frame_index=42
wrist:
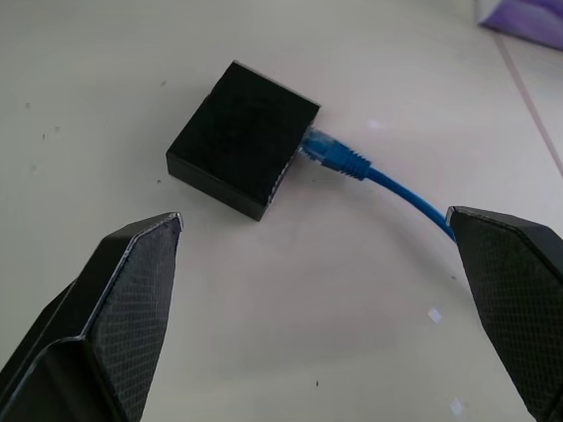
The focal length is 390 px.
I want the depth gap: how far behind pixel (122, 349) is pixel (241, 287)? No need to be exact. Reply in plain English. It's 88 millimetres deeper.
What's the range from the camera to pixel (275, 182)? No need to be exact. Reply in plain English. 156 millimetres, roughly.
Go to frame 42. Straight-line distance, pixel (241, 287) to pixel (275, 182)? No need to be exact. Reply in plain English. roughly 44 millimetres
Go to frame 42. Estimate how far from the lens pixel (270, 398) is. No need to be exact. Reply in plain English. Close to 141 millimetres.
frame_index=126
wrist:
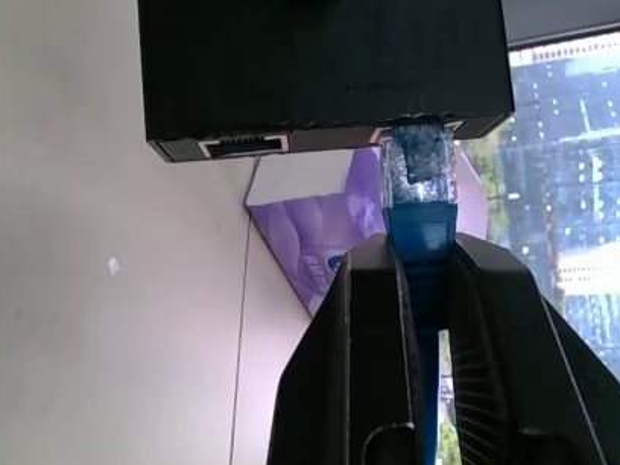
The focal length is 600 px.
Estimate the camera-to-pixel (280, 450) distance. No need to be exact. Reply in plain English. Approximately 61 millimetres.
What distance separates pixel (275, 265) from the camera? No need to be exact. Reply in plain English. Approximately 458 millimetres.
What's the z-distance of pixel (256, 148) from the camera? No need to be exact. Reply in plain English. It's 97 millimetres away.
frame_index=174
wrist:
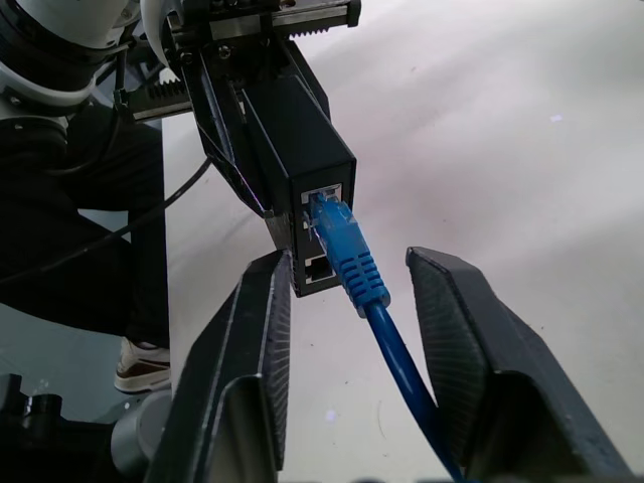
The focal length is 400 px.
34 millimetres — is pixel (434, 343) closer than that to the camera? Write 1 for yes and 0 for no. 0
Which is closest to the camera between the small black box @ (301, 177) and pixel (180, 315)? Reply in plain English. I'd say the small black box @ (301, 177).
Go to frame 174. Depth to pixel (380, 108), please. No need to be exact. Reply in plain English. The depth is 291 millimetres.
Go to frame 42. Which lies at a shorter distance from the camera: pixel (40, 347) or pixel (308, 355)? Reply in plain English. Should be pixel (40, 347).
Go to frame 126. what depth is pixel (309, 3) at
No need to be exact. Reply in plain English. Looks like 89 millimetres.
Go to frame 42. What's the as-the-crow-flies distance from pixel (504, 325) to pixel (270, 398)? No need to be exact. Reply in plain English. 91 millimetres
